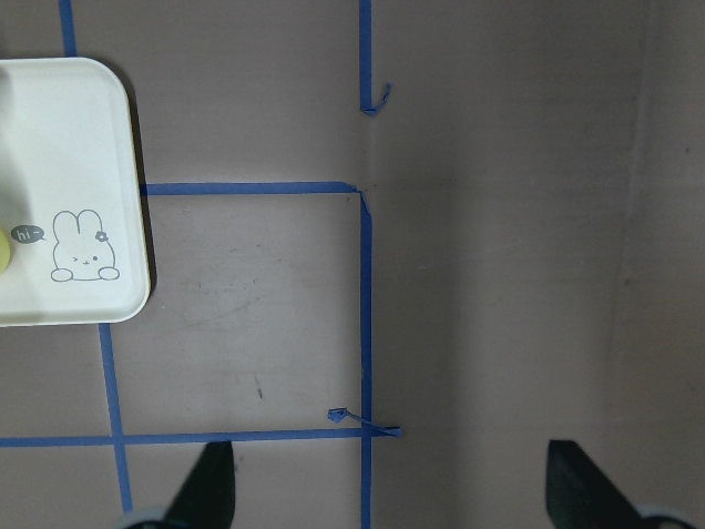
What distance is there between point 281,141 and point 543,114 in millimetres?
227

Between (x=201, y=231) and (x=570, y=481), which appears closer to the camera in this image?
(x=570, y=481)

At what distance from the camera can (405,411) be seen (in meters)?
0.502

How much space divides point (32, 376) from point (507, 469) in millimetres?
469

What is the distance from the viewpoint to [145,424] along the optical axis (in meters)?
0.494

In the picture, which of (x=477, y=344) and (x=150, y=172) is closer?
(x=150, y=172)

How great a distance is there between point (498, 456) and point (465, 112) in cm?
33.6

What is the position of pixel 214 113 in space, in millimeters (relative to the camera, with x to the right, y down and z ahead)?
(-116, -126, 432)

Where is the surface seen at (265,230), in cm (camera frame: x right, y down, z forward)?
(-7.7, -3.0, 45.6)

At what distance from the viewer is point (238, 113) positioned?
0.432m

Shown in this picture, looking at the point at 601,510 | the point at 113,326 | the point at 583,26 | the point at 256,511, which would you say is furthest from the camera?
the point at 256,511

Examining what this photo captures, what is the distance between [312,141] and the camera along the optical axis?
17.32 inches

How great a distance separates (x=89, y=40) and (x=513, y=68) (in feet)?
1.144

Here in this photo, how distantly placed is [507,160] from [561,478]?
35.7 centimetres

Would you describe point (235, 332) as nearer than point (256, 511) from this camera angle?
Yes

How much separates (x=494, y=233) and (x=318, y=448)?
0.269m

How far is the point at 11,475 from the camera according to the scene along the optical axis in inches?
19.74

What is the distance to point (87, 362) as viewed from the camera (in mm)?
477

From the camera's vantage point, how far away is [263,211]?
0.452 metres

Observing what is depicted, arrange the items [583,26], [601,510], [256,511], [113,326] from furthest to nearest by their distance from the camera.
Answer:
[256,511] > [113,326] > [583,26] > [601,510]

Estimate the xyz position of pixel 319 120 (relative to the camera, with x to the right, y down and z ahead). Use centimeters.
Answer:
(-2.8, -12.2, 43.6)

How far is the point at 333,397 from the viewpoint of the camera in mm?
495

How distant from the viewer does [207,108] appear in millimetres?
431
